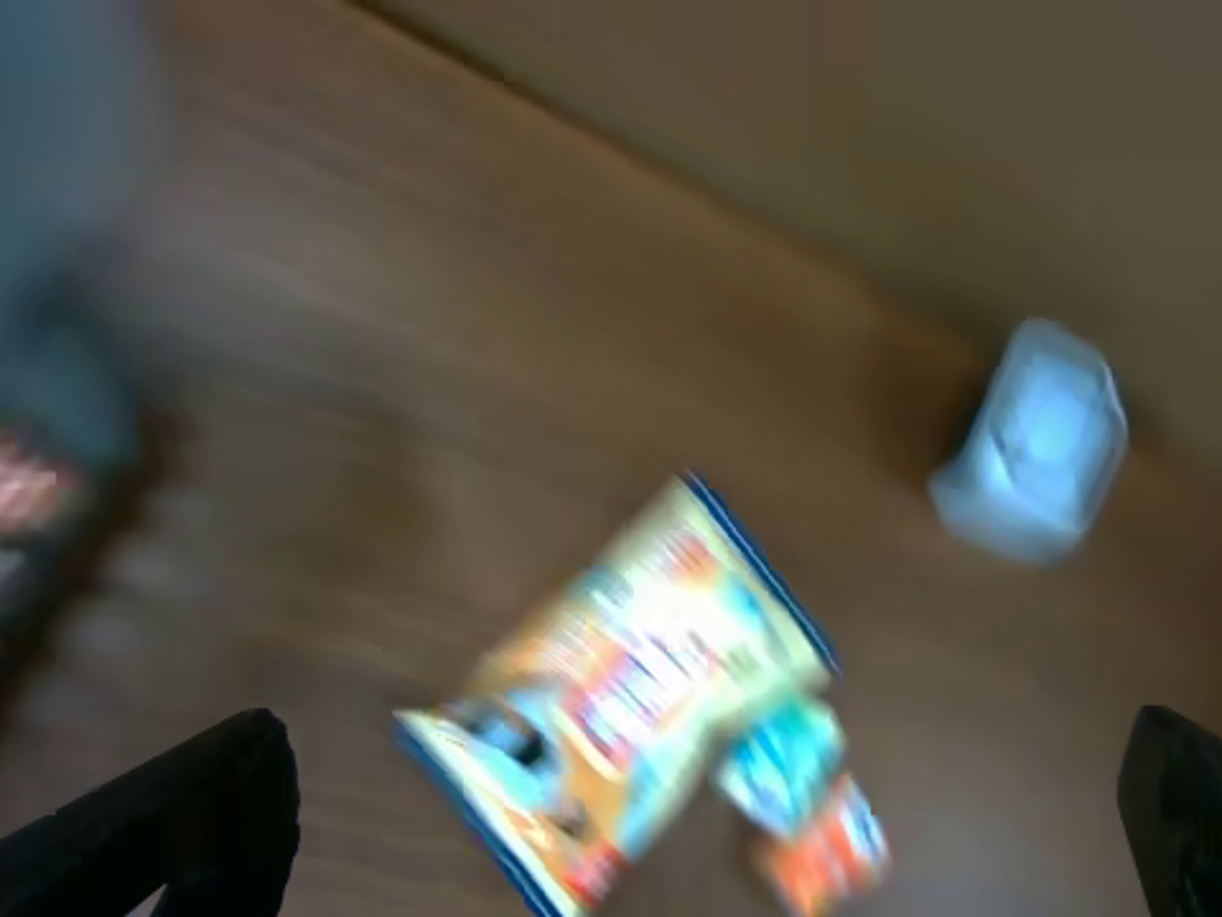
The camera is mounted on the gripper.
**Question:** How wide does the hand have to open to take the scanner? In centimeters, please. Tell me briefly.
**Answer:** 10.4 centimetres, roughly.

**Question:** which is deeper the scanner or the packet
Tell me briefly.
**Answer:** The scanner is deeper.

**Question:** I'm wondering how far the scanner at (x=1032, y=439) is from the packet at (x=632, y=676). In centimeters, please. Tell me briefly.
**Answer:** Roughly 30.8 centimetres.

